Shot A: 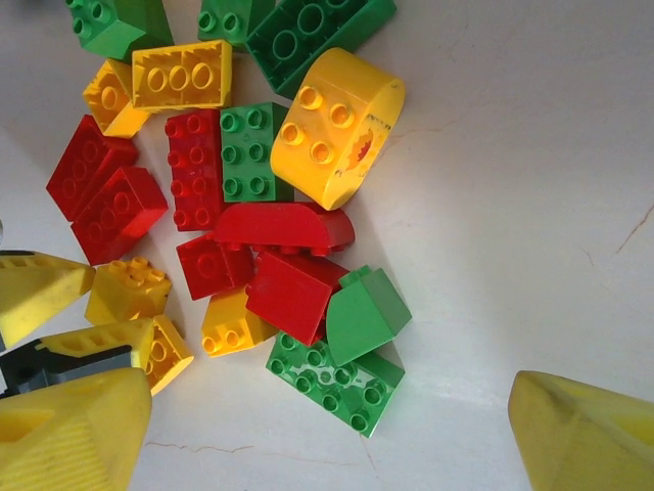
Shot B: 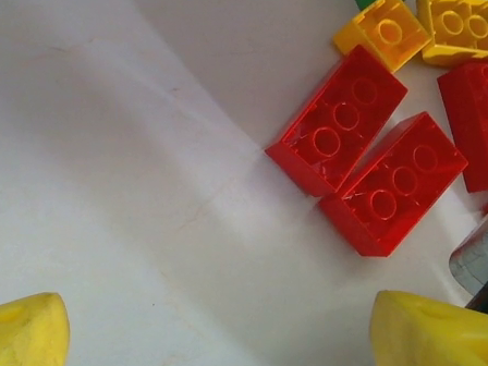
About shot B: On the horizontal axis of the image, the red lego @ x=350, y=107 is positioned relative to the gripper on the right.
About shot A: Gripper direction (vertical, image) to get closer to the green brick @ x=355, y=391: down.
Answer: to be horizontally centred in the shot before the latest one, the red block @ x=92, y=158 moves right.
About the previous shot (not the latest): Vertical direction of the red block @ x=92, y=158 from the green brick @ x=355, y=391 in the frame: up
